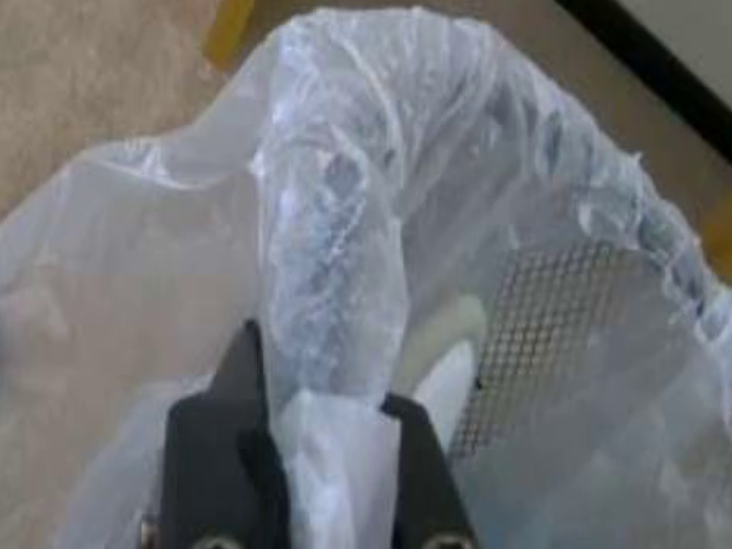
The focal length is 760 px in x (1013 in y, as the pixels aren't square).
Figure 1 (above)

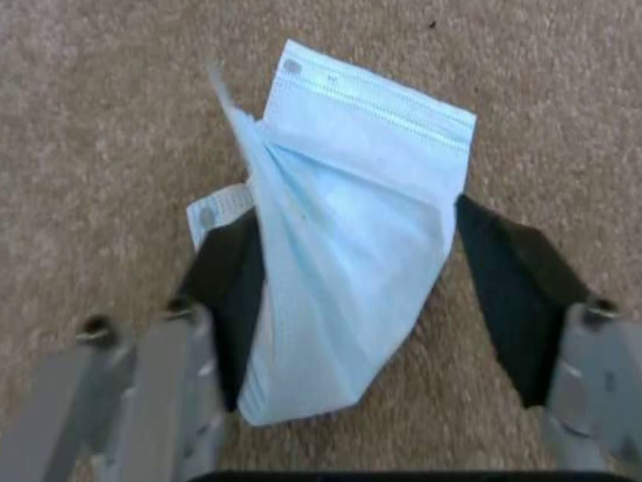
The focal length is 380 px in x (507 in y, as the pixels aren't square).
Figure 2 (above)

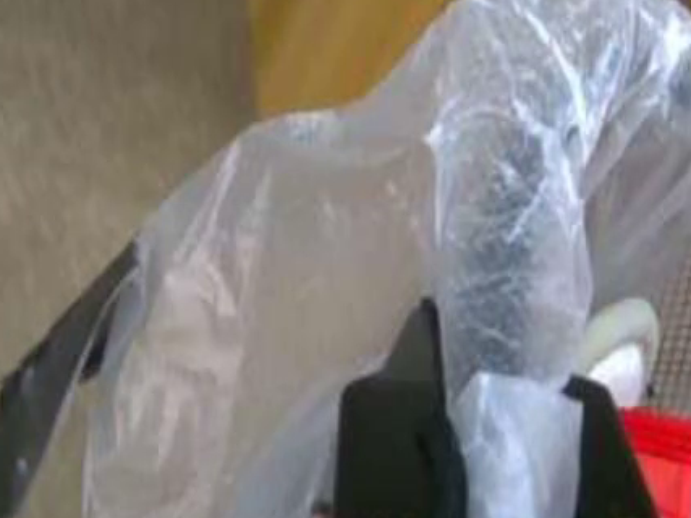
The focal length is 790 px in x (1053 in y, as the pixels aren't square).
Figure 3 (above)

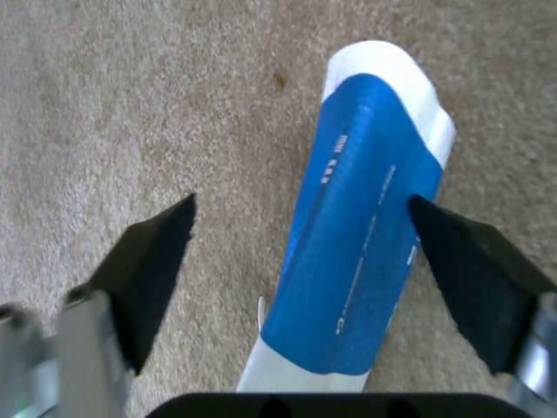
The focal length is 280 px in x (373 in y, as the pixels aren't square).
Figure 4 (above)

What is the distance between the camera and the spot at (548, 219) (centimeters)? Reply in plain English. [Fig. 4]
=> 12.5 centimeters.
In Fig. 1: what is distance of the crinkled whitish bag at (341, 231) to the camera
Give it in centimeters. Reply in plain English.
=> I'd estimate 11.7 centimeters.
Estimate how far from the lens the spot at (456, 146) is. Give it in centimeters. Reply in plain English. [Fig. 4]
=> Looks like 13.9 centimeters.
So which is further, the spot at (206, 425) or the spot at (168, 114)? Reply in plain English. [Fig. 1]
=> I think the spot at (168, 114).
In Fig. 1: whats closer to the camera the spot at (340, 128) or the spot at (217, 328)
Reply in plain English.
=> Closer: the spot at (340, 128)
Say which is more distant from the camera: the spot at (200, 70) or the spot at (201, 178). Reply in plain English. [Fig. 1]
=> I'd go with the spot at (200, 70).
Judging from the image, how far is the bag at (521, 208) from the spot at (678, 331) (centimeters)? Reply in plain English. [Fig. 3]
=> Straight line: 10.7 centimeters.
